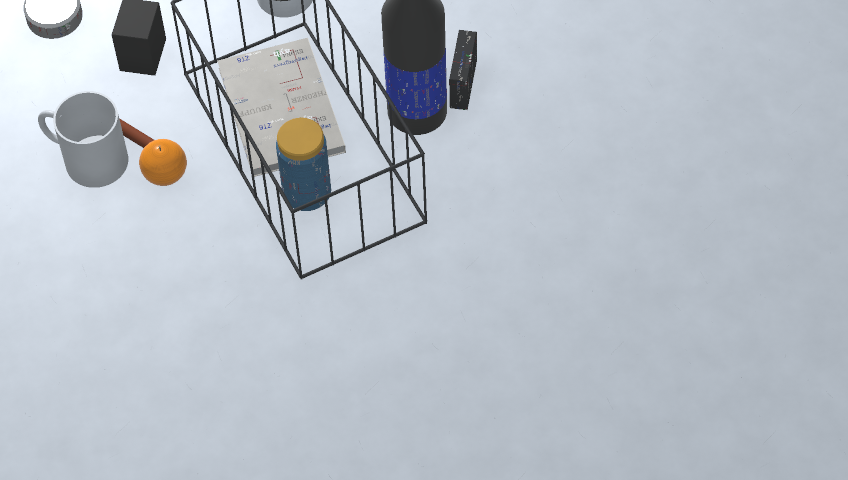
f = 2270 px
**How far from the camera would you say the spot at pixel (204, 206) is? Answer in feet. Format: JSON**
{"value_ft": 10.7}

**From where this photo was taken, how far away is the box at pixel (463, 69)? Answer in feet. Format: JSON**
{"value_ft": 10.7}

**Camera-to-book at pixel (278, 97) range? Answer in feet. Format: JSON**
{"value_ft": 10.9}

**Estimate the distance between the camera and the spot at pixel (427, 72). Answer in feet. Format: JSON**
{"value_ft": 10.4}

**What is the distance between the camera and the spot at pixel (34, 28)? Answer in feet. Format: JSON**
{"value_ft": 11.1}

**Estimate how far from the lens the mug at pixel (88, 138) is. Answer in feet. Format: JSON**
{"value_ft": 10.9}

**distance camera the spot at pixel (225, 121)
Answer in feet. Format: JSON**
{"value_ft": 10.9}

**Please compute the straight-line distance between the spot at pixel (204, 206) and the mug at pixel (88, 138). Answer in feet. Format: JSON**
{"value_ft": 0.7}

